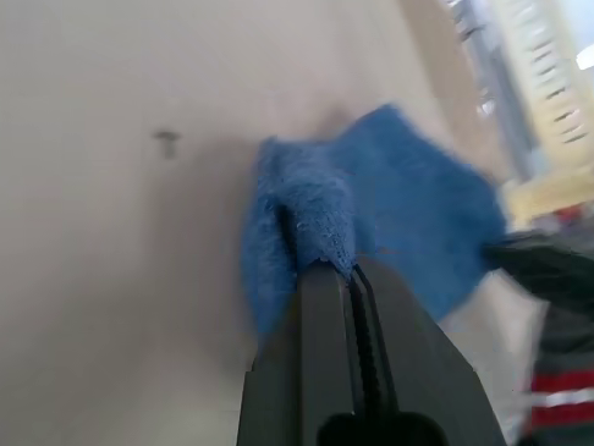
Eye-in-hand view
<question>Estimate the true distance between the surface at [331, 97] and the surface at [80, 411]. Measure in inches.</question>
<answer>6.5in</answer>
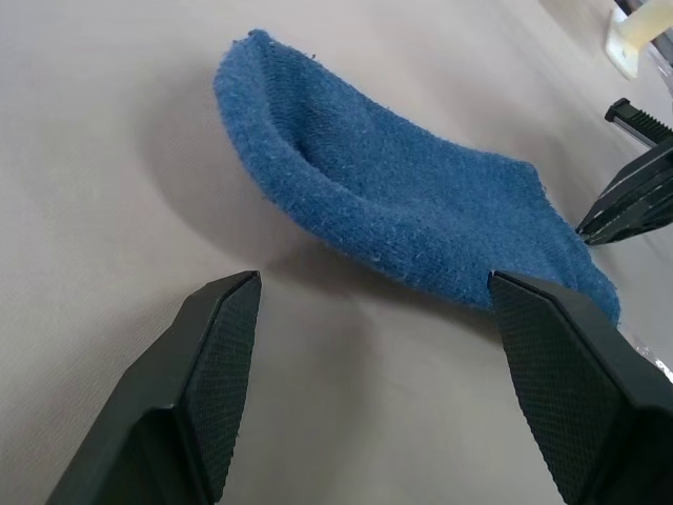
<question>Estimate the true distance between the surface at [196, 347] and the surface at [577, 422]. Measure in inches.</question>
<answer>2.5in</answer>
